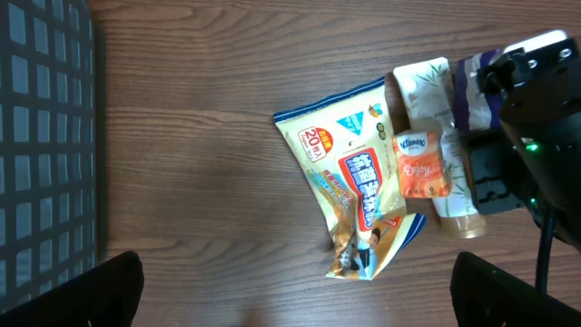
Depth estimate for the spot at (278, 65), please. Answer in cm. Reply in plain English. The spot at (278, 65) is at a depth of 35.9 cm.
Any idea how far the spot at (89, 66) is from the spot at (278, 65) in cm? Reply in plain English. Going straight from the spot at (89, 66) to the spot at (278, 65) covers 20.4 cm.
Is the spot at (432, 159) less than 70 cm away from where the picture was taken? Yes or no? Yes.
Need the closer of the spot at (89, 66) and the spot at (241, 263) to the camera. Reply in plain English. Depth-wise, of the spot at (89, 66) and the spot at (241, 263), the nearer is the spot at (89, 66).
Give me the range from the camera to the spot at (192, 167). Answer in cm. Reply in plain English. The spot at (192, 167) has a depth from the camera of 36.2 cm.
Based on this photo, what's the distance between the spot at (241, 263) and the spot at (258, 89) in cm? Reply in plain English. The 3D distance between the spot at (241, 263) and the spot at (258, 89) comes to 21.8 cm.
